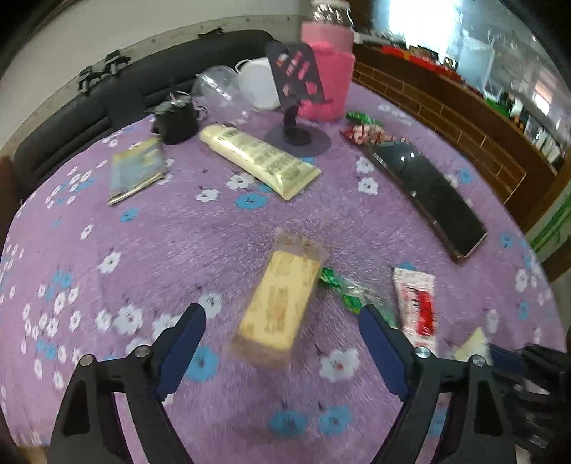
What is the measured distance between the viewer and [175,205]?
7.35 inches

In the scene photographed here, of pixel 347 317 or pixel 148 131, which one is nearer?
pixel 347 317

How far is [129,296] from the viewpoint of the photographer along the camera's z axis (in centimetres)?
13.8

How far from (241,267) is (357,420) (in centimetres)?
13.4

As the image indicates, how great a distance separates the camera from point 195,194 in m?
0.194

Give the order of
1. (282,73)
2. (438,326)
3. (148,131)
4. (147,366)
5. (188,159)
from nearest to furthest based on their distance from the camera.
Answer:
(147,366) < (438,326) < (282,73) < (188,159) < (148,131)

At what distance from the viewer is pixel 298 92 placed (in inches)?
7.35

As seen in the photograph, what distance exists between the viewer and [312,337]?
0.429 ft

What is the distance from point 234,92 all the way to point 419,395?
0.336 meters

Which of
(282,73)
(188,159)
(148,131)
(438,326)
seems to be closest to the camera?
(438,326)

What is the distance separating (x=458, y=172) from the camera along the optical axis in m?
0.206

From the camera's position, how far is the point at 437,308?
134mm

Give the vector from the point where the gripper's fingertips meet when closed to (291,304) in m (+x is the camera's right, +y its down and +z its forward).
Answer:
(0.006, 0.001, 0.000)

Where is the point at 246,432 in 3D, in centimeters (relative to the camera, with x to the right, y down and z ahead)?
(-2.2, 11.3, 9.6)

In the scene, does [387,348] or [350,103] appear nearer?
[387,348]

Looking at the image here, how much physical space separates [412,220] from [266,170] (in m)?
0.141

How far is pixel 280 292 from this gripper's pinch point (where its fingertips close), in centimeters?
0.7

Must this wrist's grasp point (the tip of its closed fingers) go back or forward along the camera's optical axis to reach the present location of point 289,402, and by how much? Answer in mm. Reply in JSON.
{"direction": "back", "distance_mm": 22}

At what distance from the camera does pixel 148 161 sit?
22.0 cm

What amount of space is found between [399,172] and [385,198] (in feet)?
0.135

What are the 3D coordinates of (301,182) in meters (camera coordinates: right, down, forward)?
(0.017, -0.057, 0.190)

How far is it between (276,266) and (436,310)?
0.422 feet

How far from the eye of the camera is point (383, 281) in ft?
0.483

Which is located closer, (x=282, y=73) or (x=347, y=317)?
(x=347, y=317)

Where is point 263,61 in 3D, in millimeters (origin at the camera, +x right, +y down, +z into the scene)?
(-25, -246, 215)

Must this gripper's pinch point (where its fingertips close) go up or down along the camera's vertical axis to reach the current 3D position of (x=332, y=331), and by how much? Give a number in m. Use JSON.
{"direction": "down", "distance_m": 0.020}

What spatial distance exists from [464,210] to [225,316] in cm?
24.7
